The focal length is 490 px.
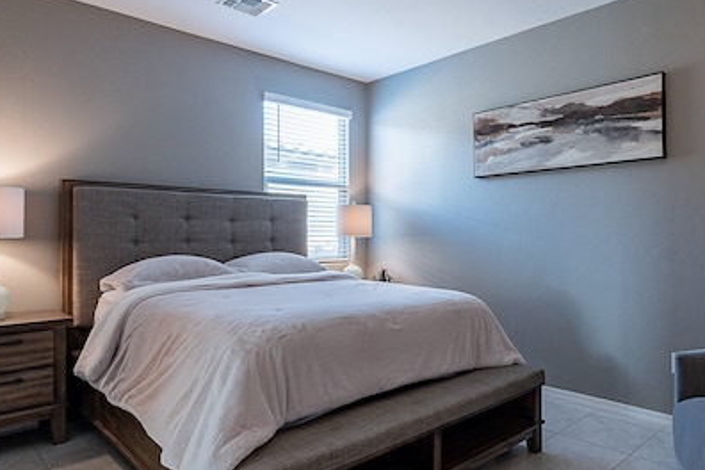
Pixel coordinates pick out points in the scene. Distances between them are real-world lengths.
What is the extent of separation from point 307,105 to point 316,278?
1.85 m

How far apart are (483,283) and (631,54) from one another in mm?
1934

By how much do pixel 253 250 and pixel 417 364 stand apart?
213 centimetres

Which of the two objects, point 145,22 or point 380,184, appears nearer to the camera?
point 145,22

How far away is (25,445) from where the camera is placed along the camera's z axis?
9.88 feet

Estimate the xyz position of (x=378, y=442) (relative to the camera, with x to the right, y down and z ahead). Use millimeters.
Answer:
(108, 759, 1809)

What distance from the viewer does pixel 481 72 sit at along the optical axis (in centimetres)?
375

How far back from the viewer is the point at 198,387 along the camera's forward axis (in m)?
1.93

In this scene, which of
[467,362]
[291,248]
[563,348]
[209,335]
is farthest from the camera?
[291,248]

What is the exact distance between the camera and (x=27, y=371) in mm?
2901

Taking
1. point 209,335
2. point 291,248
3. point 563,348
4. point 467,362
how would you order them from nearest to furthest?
1. point 209,335
2. point 467,362
3. point 563,348
4. point 291,248

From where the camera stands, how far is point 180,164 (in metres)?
3.88

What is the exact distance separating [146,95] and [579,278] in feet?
10.7

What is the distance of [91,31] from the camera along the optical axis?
351 centimetres

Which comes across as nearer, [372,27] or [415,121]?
[372,27]

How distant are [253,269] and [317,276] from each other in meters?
0.54

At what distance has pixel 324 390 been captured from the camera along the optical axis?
193cm

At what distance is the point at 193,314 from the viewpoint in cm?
226

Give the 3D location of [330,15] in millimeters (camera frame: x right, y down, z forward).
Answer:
(-126, -1504, 3393)

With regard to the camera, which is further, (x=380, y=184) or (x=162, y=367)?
(x=380, y=184)

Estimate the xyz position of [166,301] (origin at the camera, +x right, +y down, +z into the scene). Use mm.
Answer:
(-884, 327, 2600)

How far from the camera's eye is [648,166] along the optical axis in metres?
2.75

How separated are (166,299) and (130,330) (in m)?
0.21
